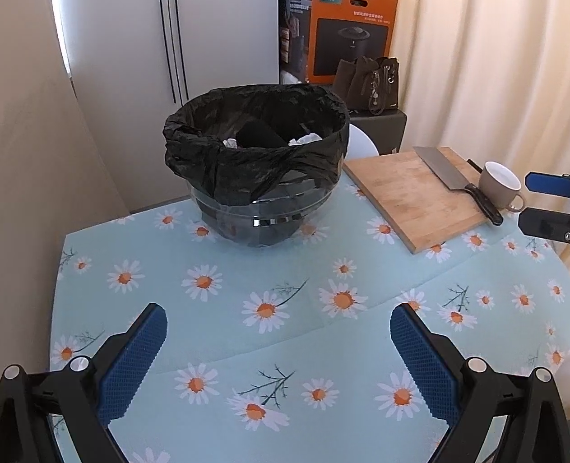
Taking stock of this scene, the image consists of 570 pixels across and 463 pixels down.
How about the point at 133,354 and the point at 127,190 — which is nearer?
the point at 133,354

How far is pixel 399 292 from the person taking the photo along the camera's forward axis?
371 mm

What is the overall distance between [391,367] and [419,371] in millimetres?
257

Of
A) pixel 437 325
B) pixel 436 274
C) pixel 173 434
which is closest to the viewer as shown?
pixel 173 434

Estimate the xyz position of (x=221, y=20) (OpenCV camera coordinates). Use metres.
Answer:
(-0.272, -0.932, 0.946)

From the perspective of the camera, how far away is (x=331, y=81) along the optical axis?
1.083m

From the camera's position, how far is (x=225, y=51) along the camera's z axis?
106.3 centimetres

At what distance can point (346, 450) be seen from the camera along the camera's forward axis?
0.749 feet

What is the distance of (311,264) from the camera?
0.404m

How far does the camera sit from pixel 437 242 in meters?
0.425

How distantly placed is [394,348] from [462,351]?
10.9cm

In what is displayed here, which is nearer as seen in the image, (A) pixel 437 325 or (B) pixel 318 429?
(B) pixel 318 429

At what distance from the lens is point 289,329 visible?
334 millimetres

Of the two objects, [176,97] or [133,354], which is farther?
[176,97]

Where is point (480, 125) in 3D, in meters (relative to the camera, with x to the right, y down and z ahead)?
(0.709, -0.377, 0.768)

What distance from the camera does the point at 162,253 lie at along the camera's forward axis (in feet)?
1.339

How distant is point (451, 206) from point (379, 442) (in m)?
0.436

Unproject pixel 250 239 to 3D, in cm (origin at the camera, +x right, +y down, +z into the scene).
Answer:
(-4.8, 1.2, 38.3)

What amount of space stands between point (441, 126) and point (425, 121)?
0.094 meters

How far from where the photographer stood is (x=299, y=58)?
1043 millimetres

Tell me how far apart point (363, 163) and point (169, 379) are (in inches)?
20.58

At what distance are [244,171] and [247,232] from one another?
10.5cm

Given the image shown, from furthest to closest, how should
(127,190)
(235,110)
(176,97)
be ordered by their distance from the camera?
(127,190)
(176,97)
(235,110)
